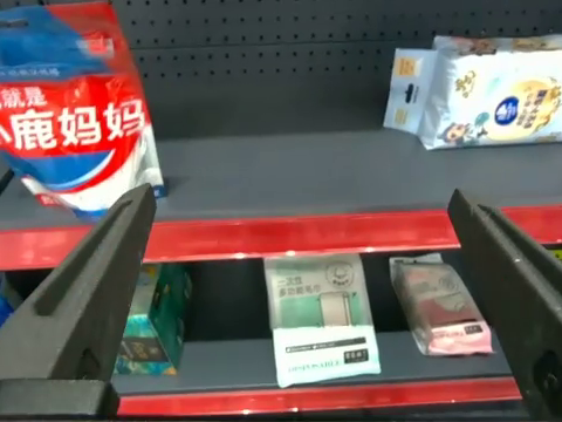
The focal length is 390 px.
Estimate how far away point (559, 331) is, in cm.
7.9
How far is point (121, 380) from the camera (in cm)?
64.6
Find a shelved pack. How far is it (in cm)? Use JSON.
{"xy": [488, 92], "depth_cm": 39.5}
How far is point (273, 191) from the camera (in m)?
0.39
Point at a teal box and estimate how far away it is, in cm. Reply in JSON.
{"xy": [150, 352], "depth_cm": 60.1}
